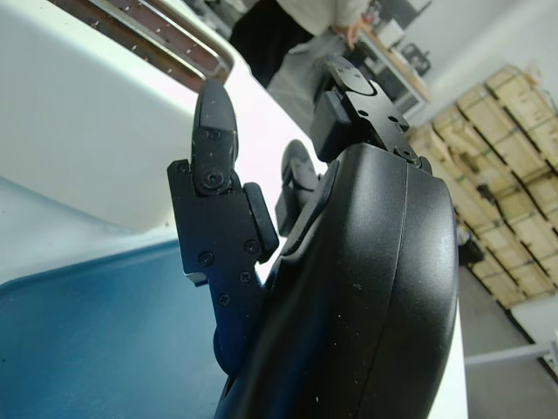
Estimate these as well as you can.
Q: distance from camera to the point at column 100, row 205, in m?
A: 0.22 m from the camera.
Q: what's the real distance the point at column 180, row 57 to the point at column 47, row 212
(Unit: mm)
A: About 167 mm.
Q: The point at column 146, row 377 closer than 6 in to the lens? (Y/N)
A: N.
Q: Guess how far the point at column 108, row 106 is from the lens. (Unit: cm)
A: The depth is 15 cm.
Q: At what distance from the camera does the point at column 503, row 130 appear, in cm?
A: About 220 cm.
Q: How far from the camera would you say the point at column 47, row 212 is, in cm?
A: 22 cm or so.
